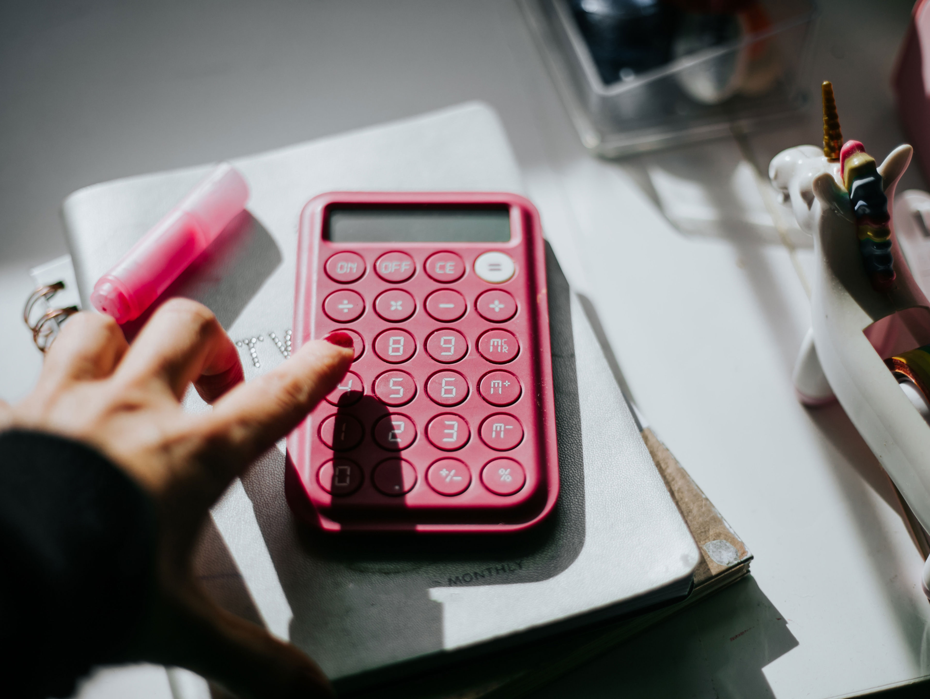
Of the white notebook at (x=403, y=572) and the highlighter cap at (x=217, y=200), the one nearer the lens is the white notebook.
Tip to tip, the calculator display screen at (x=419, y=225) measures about 6 centimetres.
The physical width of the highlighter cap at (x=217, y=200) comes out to 2 centimetres.
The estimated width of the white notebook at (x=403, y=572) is 18 centimetres.
